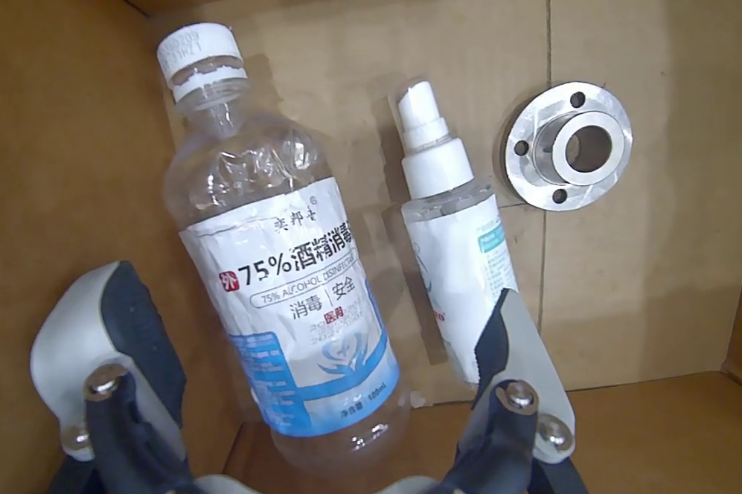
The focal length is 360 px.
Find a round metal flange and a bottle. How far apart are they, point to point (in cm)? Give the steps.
Round metal flange: at (558, 141), depth ≈ 14.8 cm
Bottle: at (251, 190), depth ≈ 12.3 cm
Offset in the image plane ≈ 12.9 cm
Depth offset = 14.8 − 12.3 = 2.5 cm
Total distance = √(offset in the image plane² + depth offset²) = √(12.9² + 2.5²) = 13.1 cm
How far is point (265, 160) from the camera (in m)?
0.124
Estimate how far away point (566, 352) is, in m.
0.194
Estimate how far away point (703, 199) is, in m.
0.165
